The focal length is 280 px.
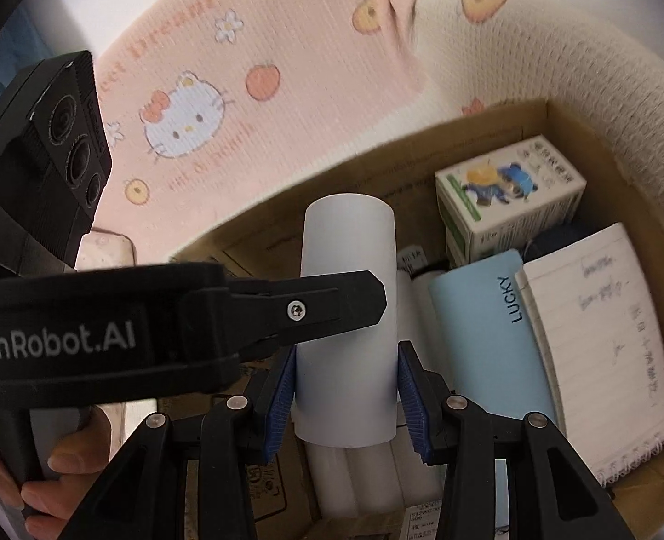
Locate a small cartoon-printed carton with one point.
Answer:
(507, 189)

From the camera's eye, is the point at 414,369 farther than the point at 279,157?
No

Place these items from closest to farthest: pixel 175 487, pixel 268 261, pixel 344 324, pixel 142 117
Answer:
pixel 175 487
pixel 344 324
pixel 268 261
pixel 142 117

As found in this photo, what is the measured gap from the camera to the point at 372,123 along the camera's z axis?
17.97 inches

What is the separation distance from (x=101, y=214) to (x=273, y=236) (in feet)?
1.793

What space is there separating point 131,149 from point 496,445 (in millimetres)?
632

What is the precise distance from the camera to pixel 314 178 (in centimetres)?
16.5

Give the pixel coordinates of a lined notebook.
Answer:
[594,331]

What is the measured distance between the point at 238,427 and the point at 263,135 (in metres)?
0.537

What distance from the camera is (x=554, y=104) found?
142mm

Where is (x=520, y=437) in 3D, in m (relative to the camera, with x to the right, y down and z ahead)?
(0.056, 0.050, 0.060)

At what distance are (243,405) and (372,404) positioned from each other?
0.051 meters

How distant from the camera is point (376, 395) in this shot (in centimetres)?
10.3

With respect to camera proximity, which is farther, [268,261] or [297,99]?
[297,99]

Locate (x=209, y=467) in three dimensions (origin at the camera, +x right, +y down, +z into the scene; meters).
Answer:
(-0.030, 0.048, 0.051)

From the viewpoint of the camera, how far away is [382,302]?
107 millimetres

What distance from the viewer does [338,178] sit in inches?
6.58

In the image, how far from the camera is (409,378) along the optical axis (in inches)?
3.74

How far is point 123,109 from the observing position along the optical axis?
353 millimetres
